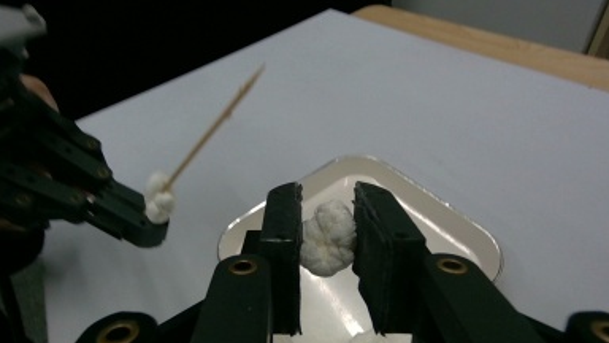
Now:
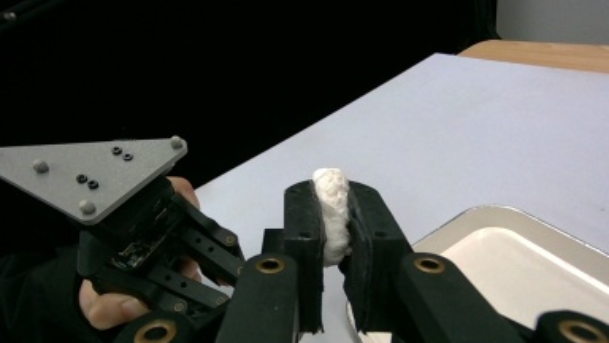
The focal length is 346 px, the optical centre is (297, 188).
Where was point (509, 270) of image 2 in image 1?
hidden
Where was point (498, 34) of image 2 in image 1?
[391, 1]
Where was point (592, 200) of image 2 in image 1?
[434, 154]
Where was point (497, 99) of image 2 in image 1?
[376, 61]
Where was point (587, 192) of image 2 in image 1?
[431, 148]
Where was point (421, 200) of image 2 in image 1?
[299, 149]
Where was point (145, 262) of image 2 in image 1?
moved
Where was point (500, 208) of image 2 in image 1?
[363, 157]
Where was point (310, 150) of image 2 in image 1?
[197, 93]
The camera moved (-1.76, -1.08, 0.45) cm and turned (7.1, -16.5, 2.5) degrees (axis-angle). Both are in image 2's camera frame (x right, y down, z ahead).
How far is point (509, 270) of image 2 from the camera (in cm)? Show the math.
Same point in image 1: hidden, so can't triangulate
Estimated depth ≈ 23.6 cm
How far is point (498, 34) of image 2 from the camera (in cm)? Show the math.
Same point in image 1: (391, 1)
Lens distortion: small
Corrected for the turn = (391, 1) rotated by (-7.1, 16.5, -2.5) degrees = (492, 28)
Disparity in x = 492 - 498 = -6 px, too small to triangulate
Estimated depth ≈ 102.1 cm
